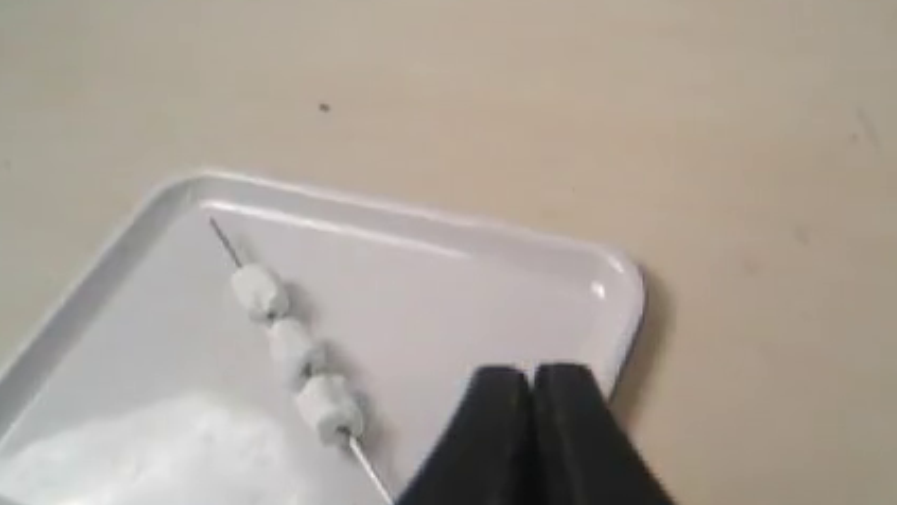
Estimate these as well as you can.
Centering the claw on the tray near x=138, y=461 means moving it 0.157 m to the left and 0.189 m down.
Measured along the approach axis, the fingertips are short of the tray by 0.256 m.
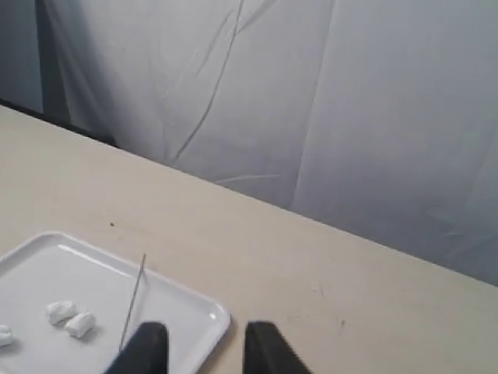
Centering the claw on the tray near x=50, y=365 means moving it 0.142 m to the left and 0.233 m down.
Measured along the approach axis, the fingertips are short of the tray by 0.324 m.
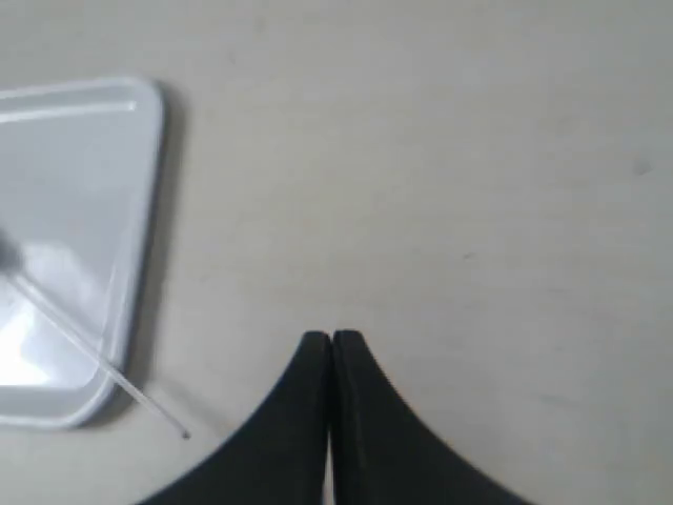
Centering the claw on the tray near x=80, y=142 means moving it 0.139 m to the left and 0.016 m up.
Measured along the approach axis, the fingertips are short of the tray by 0.190 m.
